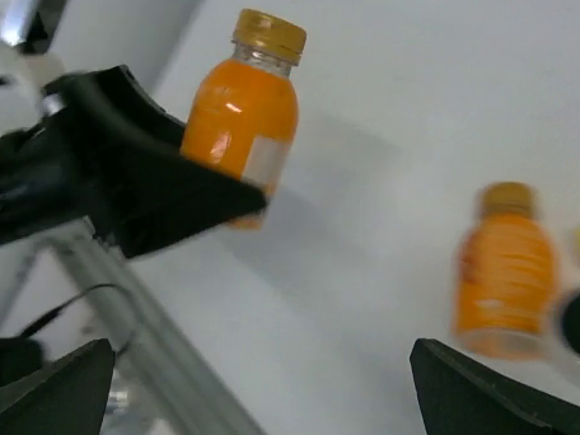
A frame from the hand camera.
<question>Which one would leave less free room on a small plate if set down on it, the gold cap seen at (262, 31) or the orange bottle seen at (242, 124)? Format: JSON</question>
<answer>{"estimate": "the orange bottle"}</answer>
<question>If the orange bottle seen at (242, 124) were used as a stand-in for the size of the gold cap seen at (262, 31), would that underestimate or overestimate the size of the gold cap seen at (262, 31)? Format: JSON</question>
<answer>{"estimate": "overestimate"}</answer>
